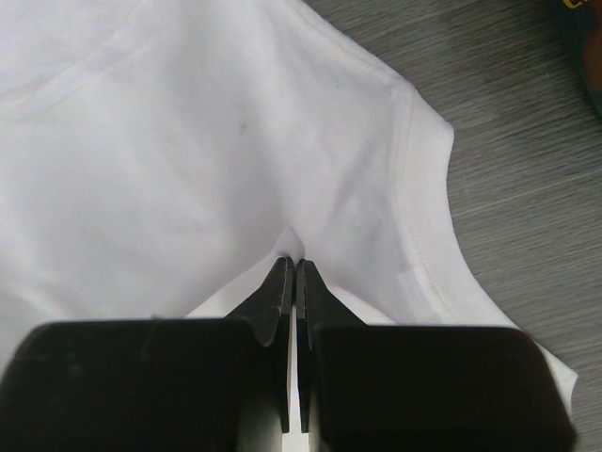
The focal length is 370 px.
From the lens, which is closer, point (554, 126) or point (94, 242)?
point (554, 126)

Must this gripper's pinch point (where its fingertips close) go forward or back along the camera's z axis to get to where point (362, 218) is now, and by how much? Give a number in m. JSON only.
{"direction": "forward", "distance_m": 0.042}

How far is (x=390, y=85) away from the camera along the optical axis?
7.05 inches

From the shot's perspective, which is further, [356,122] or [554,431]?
[356,122]

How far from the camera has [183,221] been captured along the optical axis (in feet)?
0.645

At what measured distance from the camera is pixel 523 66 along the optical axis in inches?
6.92

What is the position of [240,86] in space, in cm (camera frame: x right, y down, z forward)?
(-3.1, -7.0, 18.4)

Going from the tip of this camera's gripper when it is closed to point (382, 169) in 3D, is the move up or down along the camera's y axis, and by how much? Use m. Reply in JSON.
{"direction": "up", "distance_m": 0.046}

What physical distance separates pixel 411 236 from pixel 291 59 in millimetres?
108

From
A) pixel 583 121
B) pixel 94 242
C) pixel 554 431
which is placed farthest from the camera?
pixel 94 242

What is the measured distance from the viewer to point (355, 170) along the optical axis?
0.187 m

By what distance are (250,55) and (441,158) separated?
4.26 inches

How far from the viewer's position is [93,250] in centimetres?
20.2

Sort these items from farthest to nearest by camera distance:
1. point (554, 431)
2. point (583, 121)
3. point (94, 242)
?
point (94, 242)
point (583, 121)
point (554, 431)

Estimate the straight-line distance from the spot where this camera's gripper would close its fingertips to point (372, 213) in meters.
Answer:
0.061

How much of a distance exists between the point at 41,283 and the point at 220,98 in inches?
5.76

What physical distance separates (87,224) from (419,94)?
18.8 cm

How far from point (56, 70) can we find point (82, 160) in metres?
0.047

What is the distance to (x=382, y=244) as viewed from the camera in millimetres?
193

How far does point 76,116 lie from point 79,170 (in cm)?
2.8

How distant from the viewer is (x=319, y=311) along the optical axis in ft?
0.305

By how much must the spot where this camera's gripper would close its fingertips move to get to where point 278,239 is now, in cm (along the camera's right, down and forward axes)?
(-1.0, -1.1, 4.5)

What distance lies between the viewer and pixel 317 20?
7.01 inches

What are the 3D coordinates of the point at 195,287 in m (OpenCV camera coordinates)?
(-0.059, 0.034, 0.202)

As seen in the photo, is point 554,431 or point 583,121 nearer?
point 554,431

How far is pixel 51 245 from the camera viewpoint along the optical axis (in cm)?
20.3

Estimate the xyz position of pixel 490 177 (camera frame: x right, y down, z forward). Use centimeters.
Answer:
(9.5, -2.4, 18.5)
